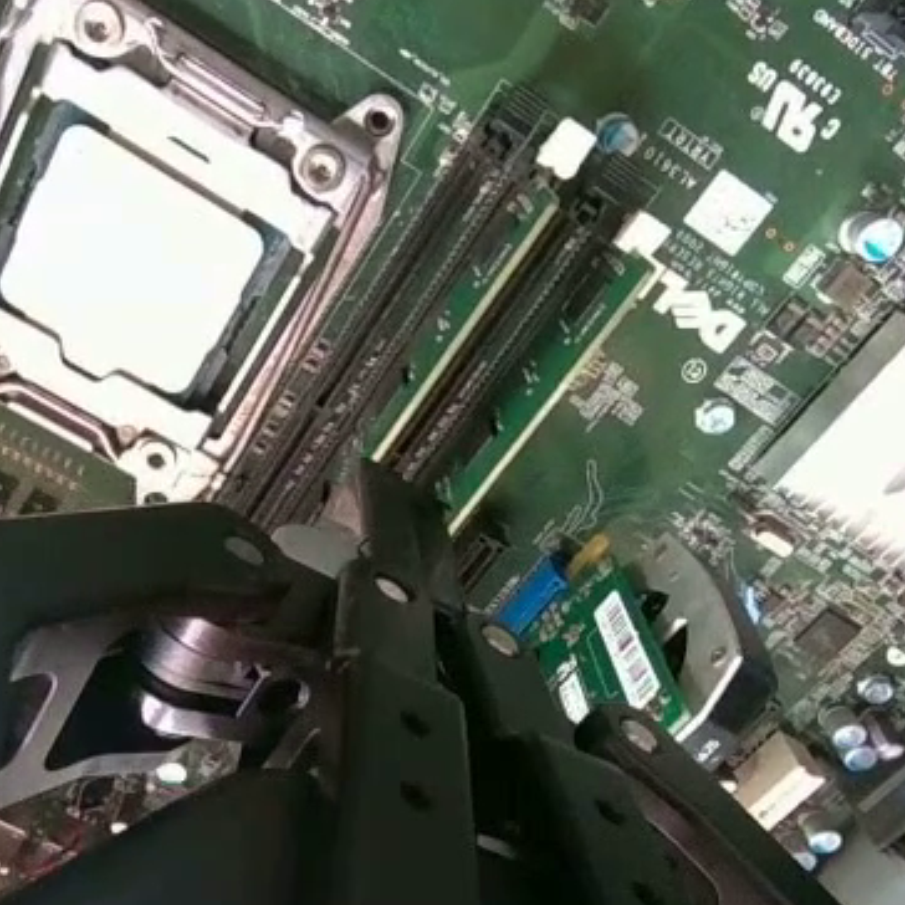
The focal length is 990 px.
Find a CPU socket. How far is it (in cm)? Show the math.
Location: (152, 227)
Edges: (67, 436), (215, 53)
Size in the image = sqrt((215 - 67)**2 + (436 - 53)**2) = 411 px
True size ~ 8.2 cm
Depth = focal length * true size / size in the image = 990 * 8.2 / 411 = 19.8 cm
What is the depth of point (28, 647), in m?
0.092
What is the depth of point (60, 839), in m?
0.267
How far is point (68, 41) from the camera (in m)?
0.175
